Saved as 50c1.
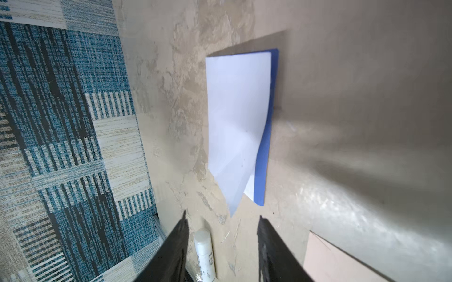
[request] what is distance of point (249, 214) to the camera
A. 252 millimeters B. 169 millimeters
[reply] B
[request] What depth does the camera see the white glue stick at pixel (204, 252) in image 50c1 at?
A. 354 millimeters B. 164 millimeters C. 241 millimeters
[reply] C
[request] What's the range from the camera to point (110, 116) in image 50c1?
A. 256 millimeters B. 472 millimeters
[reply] B
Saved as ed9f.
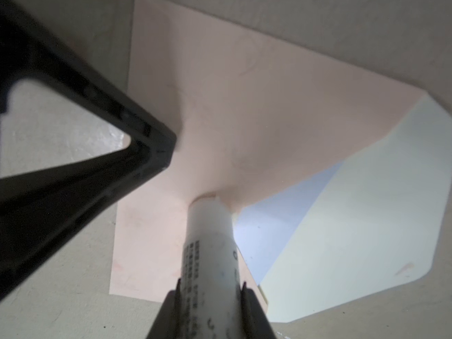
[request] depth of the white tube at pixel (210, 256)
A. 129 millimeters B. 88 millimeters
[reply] B
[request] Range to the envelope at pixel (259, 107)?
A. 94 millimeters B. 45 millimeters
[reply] A
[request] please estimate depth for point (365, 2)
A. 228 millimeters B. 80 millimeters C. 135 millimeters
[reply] B
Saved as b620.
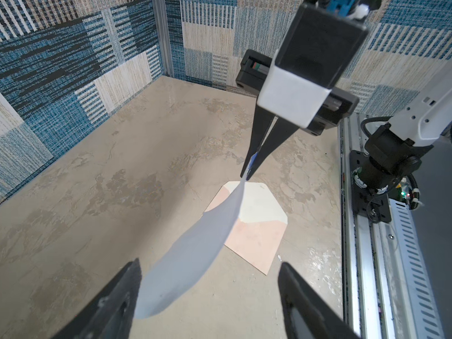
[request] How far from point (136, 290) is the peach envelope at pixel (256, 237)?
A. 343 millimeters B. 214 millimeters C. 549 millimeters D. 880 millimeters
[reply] A
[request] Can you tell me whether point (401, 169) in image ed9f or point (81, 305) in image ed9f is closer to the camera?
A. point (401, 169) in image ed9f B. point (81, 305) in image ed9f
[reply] A
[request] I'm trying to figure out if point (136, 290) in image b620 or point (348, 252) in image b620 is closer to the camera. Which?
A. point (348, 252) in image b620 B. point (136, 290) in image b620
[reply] B
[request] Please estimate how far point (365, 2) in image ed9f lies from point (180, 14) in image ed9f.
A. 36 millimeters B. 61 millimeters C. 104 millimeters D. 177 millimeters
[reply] B
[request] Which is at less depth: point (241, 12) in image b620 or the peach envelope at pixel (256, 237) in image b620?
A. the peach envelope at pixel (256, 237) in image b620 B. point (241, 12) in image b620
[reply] A
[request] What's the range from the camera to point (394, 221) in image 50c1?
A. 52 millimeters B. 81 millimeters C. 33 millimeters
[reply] B
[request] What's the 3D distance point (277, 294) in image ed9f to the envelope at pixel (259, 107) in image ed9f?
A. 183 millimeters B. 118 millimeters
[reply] B
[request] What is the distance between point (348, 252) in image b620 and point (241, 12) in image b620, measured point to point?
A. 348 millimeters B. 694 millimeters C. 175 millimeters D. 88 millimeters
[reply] B
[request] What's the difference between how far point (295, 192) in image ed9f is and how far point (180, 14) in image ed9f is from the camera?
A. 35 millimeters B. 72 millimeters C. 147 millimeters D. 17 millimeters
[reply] A
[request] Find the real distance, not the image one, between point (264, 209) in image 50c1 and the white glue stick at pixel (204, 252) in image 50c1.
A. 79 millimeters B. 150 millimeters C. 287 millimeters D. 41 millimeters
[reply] B
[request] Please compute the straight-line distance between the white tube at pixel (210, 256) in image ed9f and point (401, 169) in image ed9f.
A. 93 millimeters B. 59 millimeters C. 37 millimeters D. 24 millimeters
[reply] A
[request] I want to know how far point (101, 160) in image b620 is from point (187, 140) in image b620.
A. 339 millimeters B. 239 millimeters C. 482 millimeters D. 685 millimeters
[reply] B
